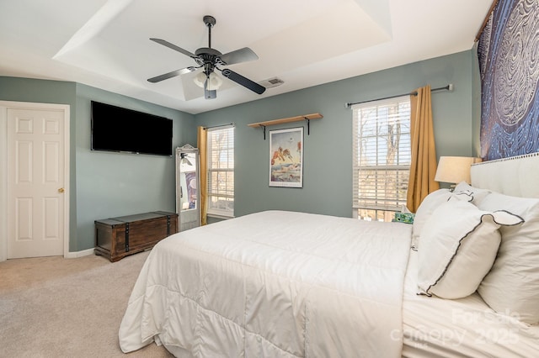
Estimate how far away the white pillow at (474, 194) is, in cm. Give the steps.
Opposite edges: (458, 183), (483, 198)
True size ≈ 18.0 cm
Size in pixels = √((483 − 458)² + (198 − 183)²) = 29 px
Focal length ≈ 230 px
Distance from the camera = focal length × true size / size in pixels = 230 × 18.0 / 29 = 142.8 cm
